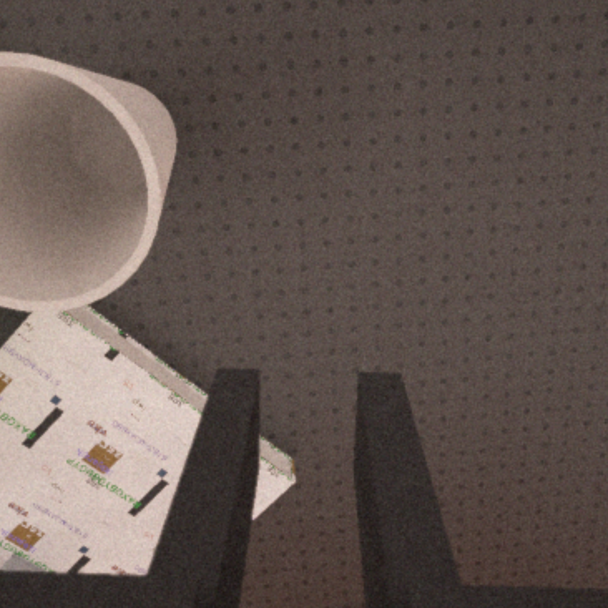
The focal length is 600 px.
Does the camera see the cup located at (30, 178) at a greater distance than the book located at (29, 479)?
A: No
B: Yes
A
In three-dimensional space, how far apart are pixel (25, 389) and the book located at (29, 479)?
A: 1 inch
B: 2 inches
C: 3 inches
B
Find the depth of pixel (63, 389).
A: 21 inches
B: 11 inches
B
